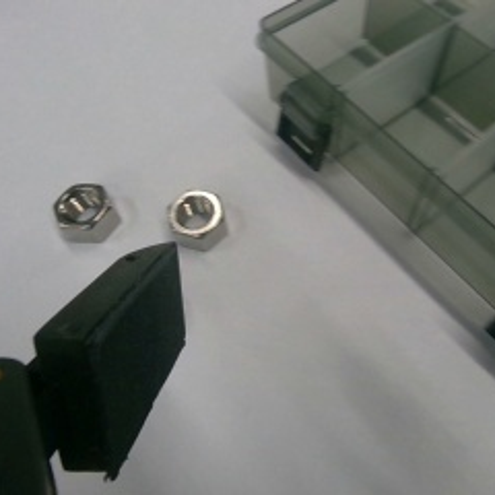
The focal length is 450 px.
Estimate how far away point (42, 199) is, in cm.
18.8
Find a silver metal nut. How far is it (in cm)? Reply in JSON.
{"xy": [199, 225], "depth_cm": 18.3}
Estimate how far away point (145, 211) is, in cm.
18.6
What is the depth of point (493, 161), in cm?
19.0
